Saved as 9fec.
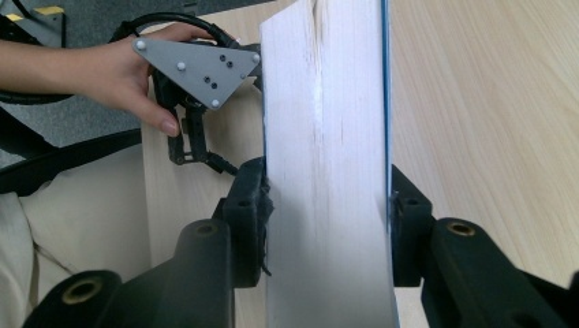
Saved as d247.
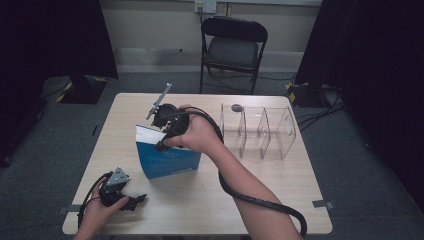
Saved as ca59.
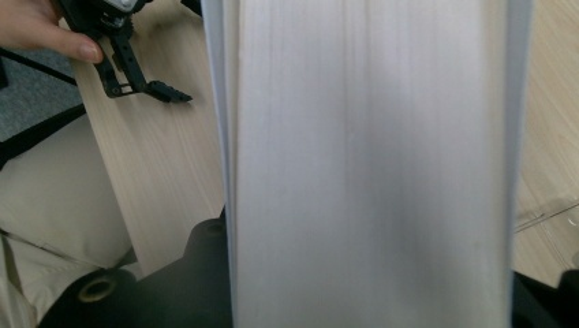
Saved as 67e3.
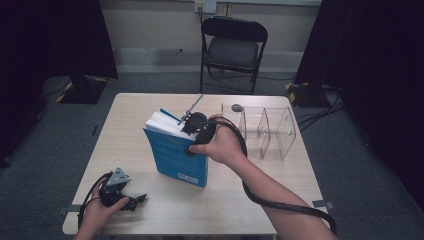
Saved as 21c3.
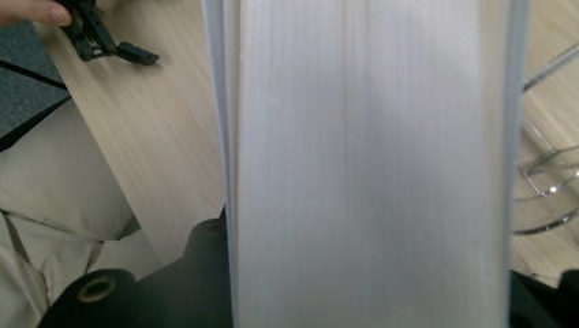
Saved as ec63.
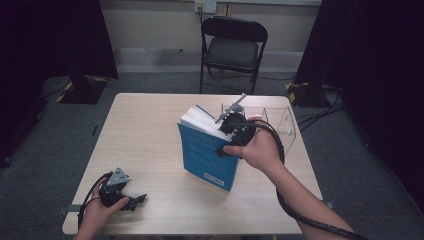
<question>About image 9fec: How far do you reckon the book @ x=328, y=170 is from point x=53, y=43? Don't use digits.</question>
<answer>One hundred fifty-five centimetres</answer>
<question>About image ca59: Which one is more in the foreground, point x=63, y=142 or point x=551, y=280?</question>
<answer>Point x=551, y=280</answer>
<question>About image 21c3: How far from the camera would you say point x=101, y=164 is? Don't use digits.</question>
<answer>Forty-two centimetres</answer>
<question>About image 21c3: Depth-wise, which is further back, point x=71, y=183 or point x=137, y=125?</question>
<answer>Point x=71, y=183</answer>
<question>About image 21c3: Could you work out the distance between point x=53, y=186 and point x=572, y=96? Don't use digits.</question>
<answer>Sixty-two centimetres</answer>
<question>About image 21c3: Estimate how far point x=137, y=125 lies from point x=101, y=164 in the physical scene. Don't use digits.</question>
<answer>Thirteen centimetres</answer>
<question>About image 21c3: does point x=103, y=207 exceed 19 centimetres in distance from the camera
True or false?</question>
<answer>True</answer>
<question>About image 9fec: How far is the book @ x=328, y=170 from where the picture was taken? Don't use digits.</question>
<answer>Eight centimetres</answer>
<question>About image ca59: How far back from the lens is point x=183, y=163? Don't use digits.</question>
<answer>Thirty centimetres</answer>
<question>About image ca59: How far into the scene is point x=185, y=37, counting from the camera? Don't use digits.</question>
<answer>Thirty-three centimetres</answer>
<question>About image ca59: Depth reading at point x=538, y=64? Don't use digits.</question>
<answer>Thirty centimetres</answer>
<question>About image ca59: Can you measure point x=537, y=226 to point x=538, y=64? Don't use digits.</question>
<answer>Sixteen centimetres</answer>
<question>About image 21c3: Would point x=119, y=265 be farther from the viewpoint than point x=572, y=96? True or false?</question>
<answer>True</answer>
